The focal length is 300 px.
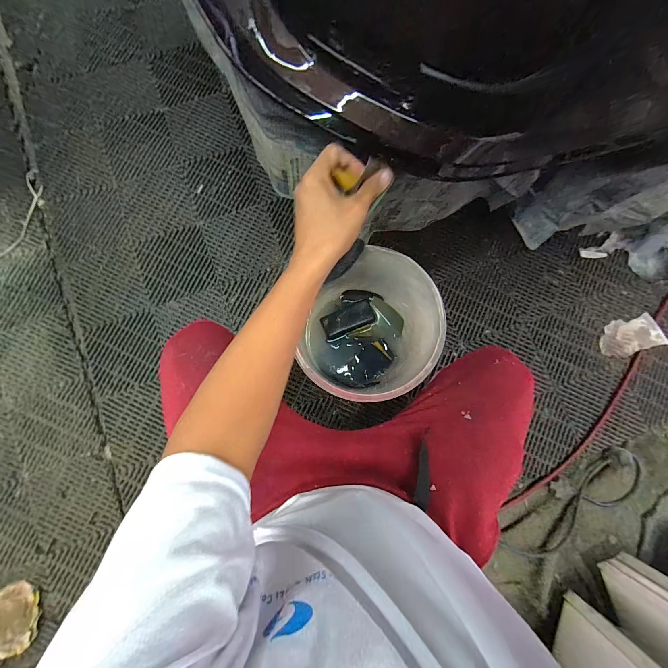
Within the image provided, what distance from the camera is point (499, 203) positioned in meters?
0.743

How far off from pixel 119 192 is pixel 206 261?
0.332 meters

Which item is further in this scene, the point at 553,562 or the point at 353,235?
the point at 553,562

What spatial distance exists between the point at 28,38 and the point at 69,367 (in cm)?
107.8

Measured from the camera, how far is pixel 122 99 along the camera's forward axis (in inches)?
37.18

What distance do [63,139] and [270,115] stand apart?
84.7 cm

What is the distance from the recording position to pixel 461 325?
35.12 inches

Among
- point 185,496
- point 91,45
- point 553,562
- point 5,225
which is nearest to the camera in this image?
point 185,496

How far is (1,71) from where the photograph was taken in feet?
3.086

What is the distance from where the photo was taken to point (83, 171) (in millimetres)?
904

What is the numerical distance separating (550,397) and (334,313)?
2.169ft

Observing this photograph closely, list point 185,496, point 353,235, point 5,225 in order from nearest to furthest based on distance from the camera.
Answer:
1. point 185,496
2. point 353,235
3. point 5,225

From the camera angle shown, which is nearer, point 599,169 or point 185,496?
point 185,496

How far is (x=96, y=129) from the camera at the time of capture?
0.920m

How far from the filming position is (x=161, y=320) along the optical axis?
860 millimetres

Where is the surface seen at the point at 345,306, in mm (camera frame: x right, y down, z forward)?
(33, -75, 827)

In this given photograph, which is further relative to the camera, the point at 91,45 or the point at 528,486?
the point at 91,45

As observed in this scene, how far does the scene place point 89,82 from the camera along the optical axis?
954mm

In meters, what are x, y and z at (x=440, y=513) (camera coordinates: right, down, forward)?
(0.162, 0.274, 0.461)

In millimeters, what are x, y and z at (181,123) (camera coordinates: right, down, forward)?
(-476, -658, 944)

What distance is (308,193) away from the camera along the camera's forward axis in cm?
33.0

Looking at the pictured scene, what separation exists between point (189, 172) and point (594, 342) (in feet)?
4.274

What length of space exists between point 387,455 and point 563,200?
596 millimetres
